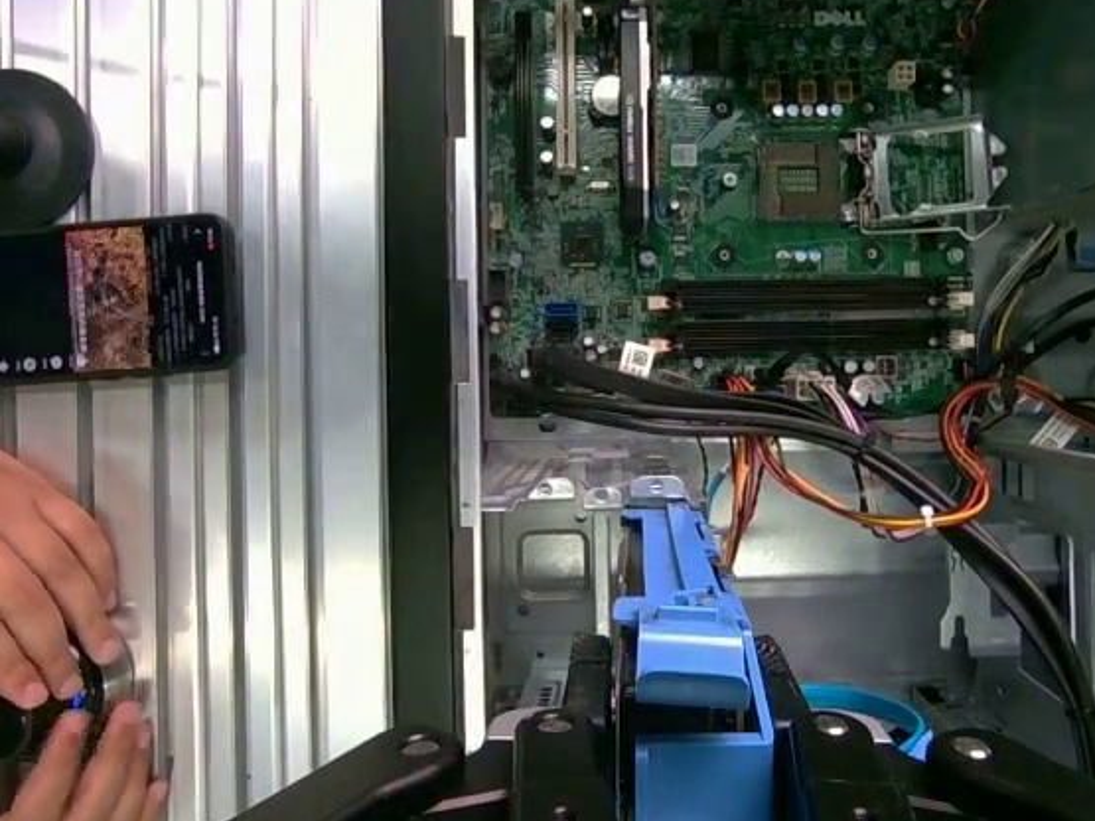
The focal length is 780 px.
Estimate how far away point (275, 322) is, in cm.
40.5
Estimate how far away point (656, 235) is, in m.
0.40
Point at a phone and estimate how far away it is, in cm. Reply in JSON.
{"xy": [103, 298], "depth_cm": 39.2}
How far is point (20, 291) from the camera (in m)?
0.39
